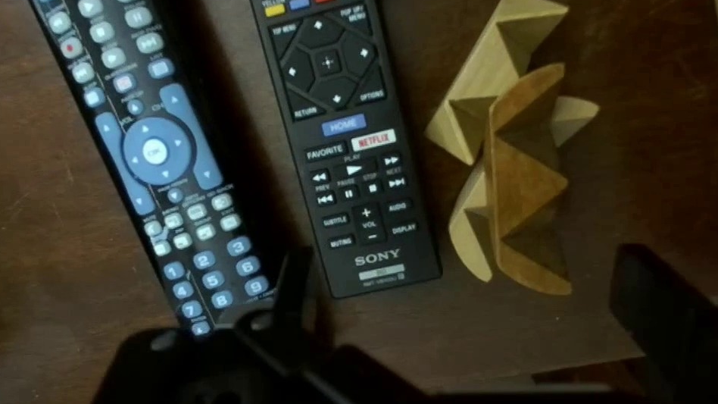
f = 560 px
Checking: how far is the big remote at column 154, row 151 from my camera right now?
Roughly 0.204 m.
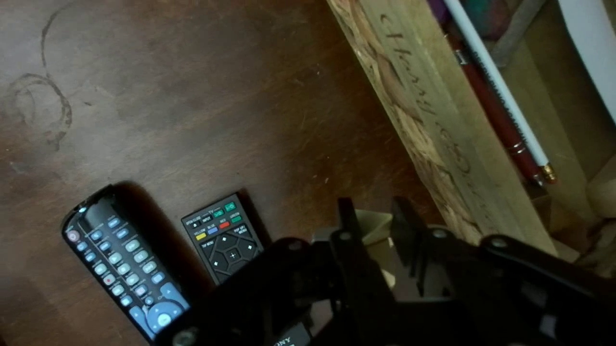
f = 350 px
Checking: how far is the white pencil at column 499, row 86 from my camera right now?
Roughly 0.237 m.
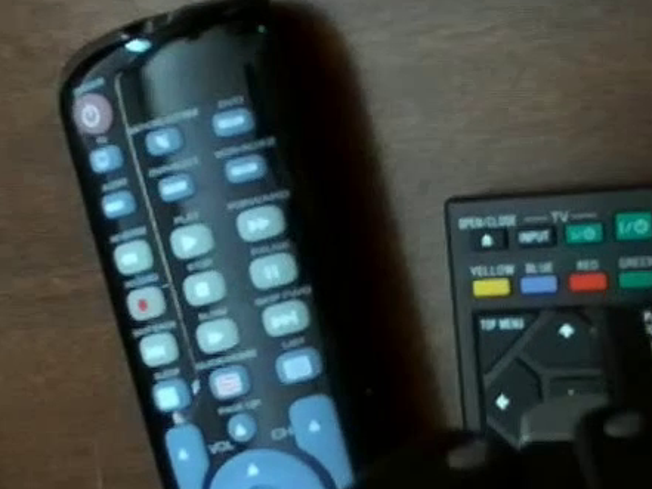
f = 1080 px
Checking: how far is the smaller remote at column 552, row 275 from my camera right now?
Roughly 0.200 m.
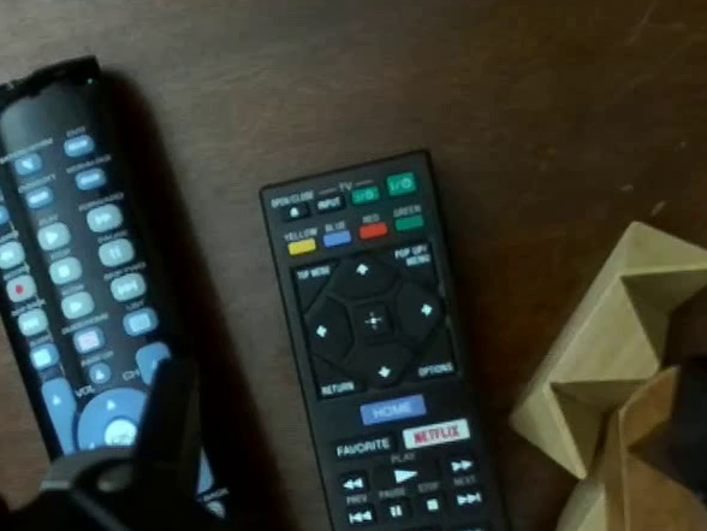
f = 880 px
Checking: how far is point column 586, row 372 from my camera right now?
Roughly 0.220 m.
